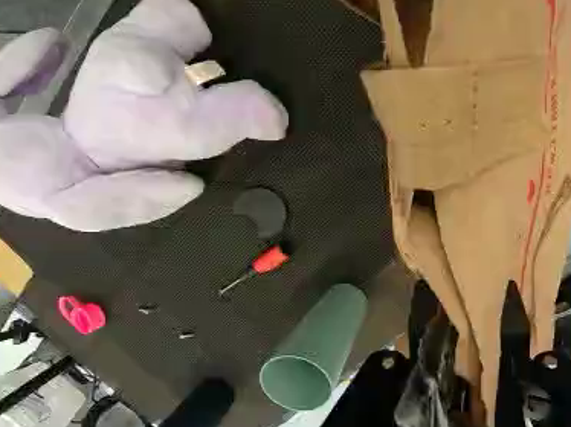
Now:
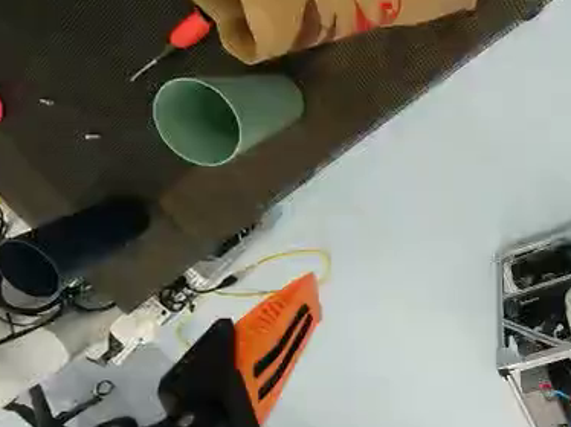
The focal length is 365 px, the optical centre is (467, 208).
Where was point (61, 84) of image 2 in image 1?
[158, 297]
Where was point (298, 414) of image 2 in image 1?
out of view
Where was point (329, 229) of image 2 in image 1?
hidden
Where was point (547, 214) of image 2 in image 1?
out of view
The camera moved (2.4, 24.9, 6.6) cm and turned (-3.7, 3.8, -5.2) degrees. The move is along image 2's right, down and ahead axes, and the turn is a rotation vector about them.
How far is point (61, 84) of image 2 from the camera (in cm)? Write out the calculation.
Same point in image 1: (158, 297)
Lens distortion: too large to triangulate
Depth by eye ≈ 52.6 cm
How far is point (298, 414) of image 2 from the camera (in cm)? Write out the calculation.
Same point in image 1: out of view, so can't triangulate
Depth by eye ≈ 169.6 cm
